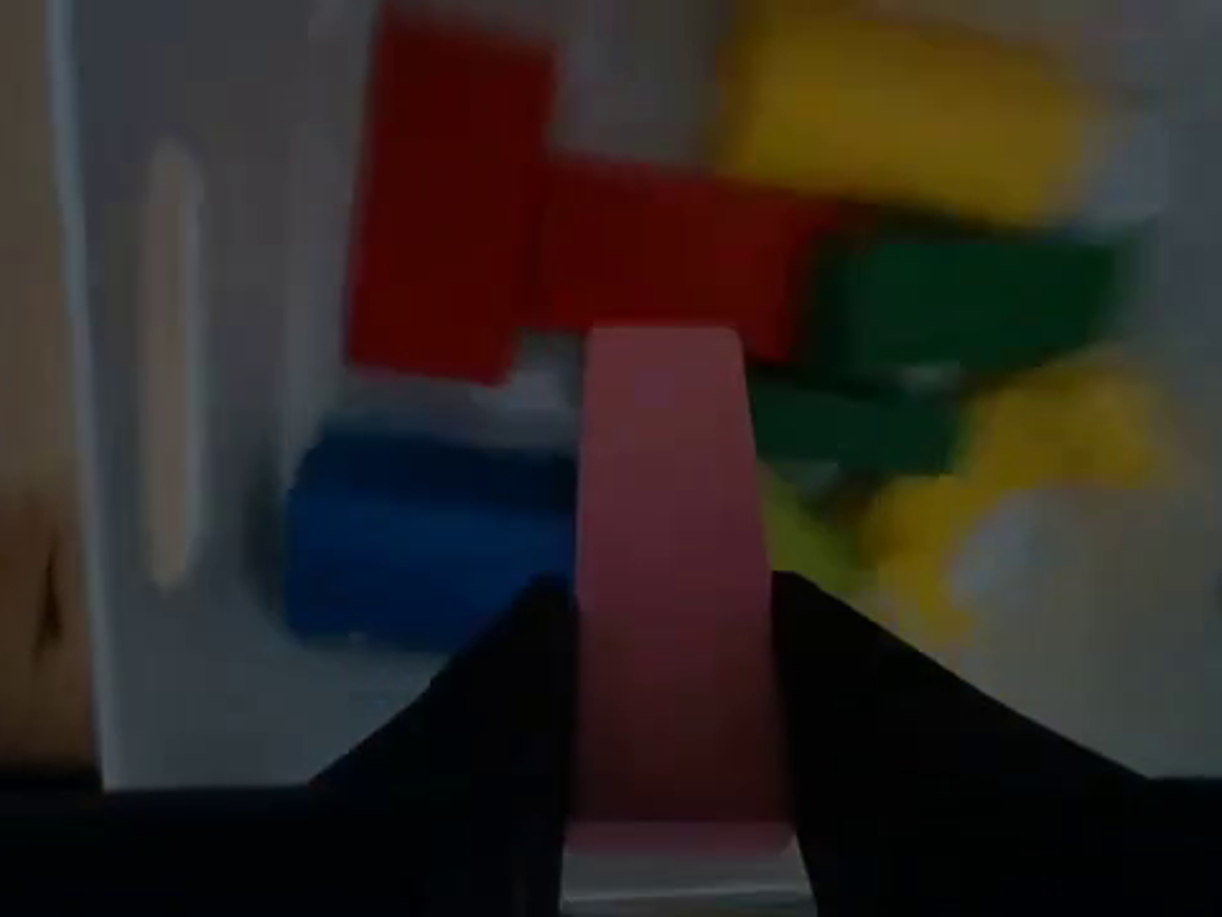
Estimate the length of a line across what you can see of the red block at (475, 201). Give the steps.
Real size ≈ 3.0 cm
Endpoints: (362, 188), (539, 209)
Size in the image = √((539 − 362)² + (209 − 188)²) = 178 px
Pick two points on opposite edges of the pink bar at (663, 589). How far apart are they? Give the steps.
Real size ≈ 2.2 cm
Endpoints: (579, 590), (767, 588)
Size in the image = √((767 − 579)² + (590 − 588)²) = 188 px
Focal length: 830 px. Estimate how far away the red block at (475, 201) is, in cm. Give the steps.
Distance from the camera = focal length × real size ÷ size in the image = 830 × 3.0 ÷ 178 = 14.0 cm
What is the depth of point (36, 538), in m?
0.181
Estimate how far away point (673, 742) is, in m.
0.083
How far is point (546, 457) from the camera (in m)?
0.179
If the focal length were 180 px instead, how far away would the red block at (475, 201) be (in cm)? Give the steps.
Distance from the camera = focal length × real size ÷ size in the image = 180 × 3.0 ÷ 178 = 3.0 cm
